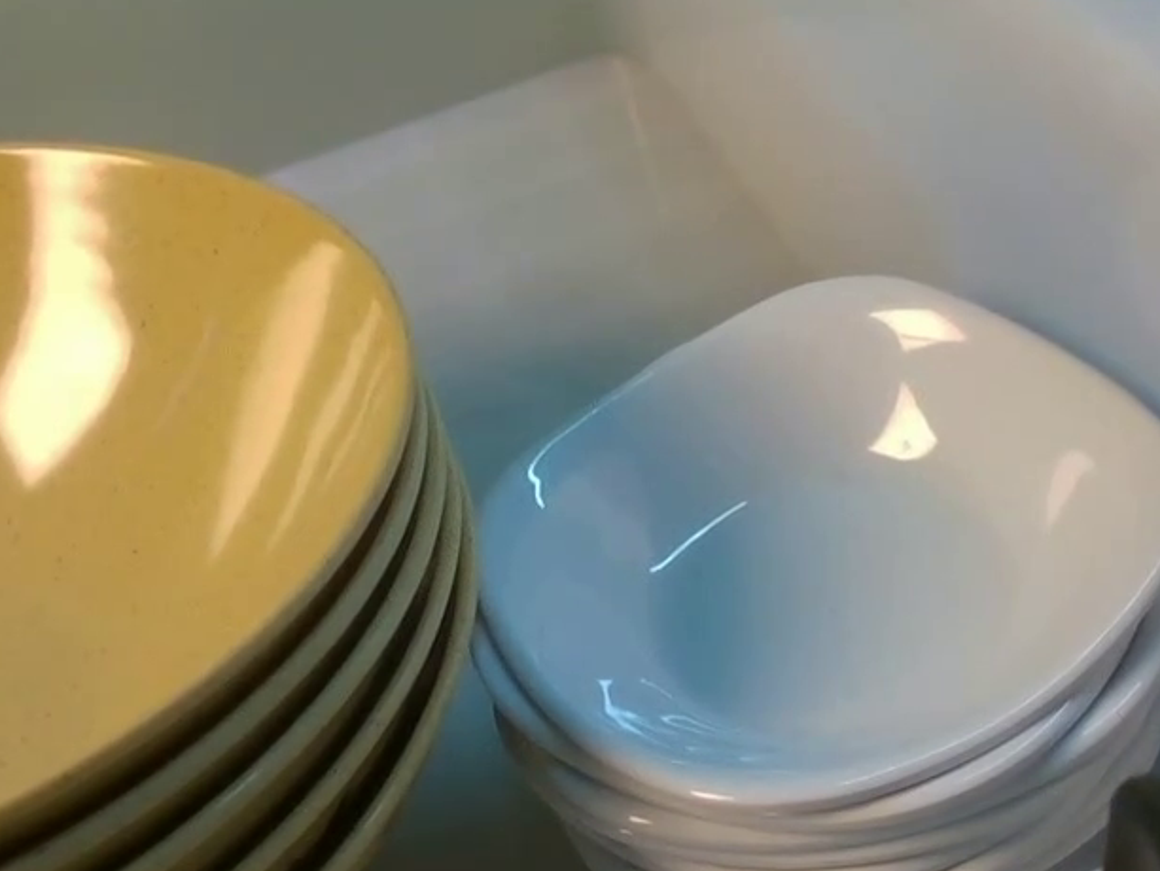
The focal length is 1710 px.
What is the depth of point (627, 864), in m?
0.321
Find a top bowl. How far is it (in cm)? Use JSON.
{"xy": [835, 546], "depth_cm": 34.7}
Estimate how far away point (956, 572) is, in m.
0.331
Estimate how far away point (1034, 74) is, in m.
0.330
